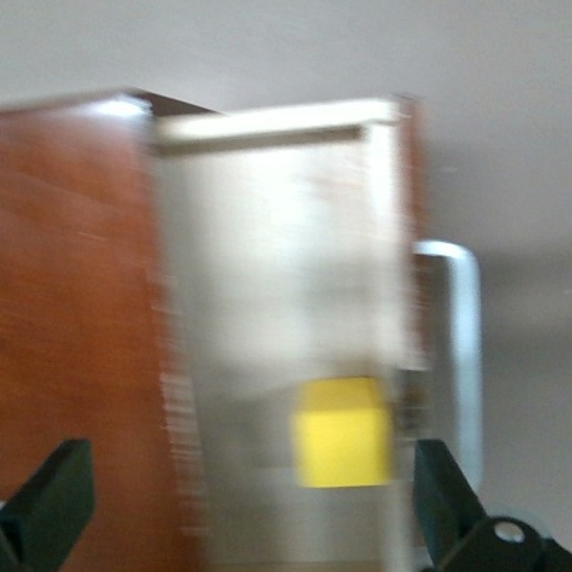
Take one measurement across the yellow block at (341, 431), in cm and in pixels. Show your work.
True size: about 6.0 cm
Opposite edges: (339, 379), (345, 486)
Size in the image = sqrt((345 - 339)^2 + (486 - 379)^2) = 107 px
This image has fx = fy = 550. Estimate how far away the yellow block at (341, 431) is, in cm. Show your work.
Distance from the camera = focal length * true size / size in the image = 550 * 6.0 / 107 = 30.8 cm
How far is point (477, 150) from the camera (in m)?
0.436
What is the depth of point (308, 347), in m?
0.342
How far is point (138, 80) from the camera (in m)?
0.460
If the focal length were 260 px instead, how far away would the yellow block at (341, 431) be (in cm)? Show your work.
Distance from the camera = focal length * true size / size in the image = 260 * 6.0 / 107 = 14.6 cm
